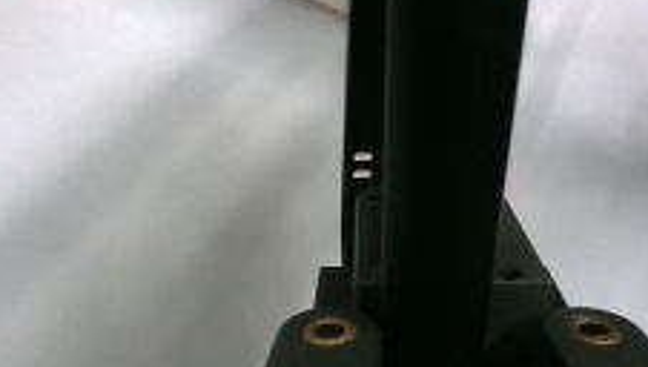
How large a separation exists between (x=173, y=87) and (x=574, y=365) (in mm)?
235

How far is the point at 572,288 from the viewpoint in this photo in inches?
9.01

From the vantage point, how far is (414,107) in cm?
6.3

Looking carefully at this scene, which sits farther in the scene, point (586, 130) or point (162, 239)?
point (586, 130)

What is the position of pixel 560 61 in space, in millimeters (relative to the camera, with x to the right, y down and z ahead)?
(128, -66, 332)

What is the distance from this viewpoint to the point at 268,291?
0.693 ft

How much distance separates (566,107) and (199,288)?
202mm

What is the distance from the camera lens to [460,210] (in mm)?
67

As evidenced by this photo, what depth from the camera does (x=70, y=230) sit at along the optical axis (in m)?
0.217

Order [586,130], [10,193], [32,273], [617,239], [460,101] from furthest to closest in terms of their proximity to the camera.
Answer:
[586,130]
[617,239]
[10,193]
[32,273]
[460,101]

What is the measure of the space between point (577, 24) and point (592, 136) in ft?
0.330

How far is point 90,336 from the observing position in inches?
7.55

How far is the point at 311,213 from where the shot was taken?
0.776ft

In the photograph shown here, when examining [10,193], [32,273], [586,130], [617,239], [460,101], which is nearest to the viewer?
[460,101]

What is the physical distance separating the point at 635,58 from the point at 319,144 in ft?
0.671

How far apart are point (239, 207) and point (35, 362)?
0.276ft

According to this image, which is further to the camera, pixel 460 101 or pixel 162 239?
pixel 162 239

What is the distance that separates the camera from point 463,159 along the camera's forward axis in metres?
0.064

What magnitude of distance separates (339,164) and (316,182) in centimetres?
1.4

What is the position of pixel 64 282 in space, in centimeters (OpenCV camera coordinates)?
(-8.3, 3.2, 20.4)

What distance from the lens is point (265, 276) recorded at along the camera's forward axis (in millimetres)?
215

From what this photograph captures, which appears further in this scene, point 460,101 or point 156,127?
point 156,127

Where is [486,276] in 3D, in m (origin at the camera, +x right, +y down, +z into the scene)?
(0.019, 0.011, 0.072)
